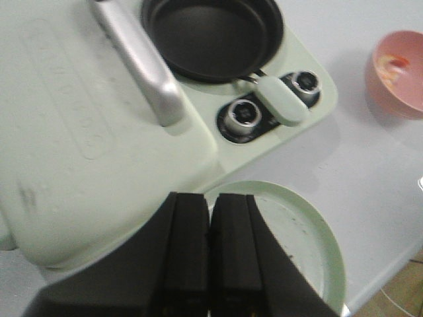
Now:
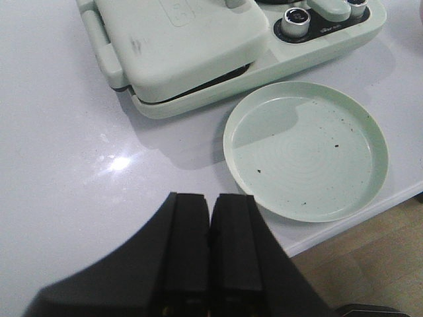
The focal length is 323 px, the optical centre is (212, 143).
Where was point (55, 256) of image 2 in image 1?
out of view
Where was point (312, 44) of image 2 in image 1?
[262, 143]
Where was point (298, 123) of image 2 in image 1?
hidden
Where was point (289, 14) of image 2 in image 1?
[235, 110]
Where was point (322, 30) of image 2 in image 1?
[271, 121]
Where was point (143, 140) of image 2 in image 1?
hidden
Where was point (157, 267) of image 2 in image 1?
on the gripper
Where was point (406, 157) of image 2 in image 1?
[358, 259]
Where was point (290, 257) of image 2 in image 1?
out of view
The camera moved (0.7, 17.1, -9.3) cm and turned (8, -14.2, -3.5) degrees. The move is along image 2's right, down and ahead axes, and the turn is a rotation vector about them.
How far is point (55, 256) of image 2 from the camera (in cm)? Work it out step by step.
In image 1: out of view, so can't triangulate
Estimated depth ≈ 33.8 cm
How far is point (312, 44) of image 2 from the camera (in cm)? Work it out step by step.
In image 1: (262, 143)
Lens distortion: small
With the camera's turn undone = (262, 143) rotated by (-8, 14.2, 3.5) degrees = (349, 196)
Parallax in y = 196 - 44 = 152 px
Pixels from centre = 196 - 143 = 53 px
Depth = (focal length * move down - pixels from centre * move ahead) / parallax = (323 * 17.1 - 53 * (-9.3)) / 152 = (5523.3 - (-492.9)) / 152 = 6016.2 / 152 = 39.6 cm
